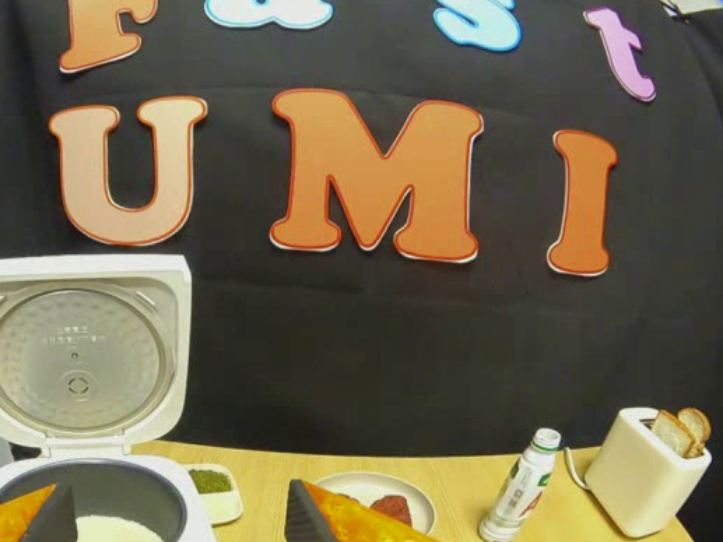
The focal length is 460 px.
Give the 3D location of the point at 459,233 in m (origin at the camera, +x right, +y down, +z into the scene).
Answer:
(0.165, -0.068, 0.726)

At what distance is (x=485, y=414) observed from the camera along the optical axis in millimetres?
765

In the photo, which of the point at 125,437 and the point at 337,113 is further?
the point at 337,113

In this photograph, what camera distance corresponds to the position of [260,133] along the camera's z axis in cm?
69.7

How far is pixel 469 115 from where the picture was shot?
0.701m

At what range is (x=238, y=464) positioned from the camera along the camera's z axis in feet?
2.185

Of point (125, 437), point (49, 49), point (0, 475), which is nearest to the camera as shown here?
point (0, 475)

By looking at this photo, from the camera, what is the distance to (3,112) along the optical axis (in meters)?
0.659

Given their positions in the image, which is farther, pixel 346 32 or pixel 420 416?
pixel 420 416

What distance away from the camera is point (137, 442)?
431 mm

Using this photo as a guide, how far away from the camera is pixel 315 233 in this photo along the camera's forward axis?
72.1 centimetres

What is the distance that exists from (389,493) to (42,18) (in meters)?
1.217

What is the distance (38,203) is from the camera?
0.724 metres

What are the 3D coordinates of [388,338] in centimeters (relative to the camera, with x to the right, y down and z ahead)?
(4.8, 12.5, 74.9)

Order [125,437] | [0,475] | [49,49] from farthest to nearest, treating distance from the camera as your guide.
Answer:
[49,49]
[125,437]
[0,475]

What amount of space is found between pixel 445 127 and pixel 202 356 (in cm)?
62.1

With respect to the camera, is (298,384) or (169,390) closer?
(169,390)

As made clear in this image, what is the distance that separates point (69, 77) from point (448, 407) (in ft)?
3.289

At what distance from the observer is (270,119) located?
2.273 ft

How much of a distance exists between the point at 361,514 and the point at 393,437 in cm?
70.9

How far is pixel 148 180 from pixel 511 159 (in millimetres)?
628

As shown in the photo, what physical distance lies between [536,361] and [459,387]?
6.00 inches

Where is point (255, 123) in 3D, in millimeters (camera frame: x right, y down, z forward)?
(-157, -279, 693)
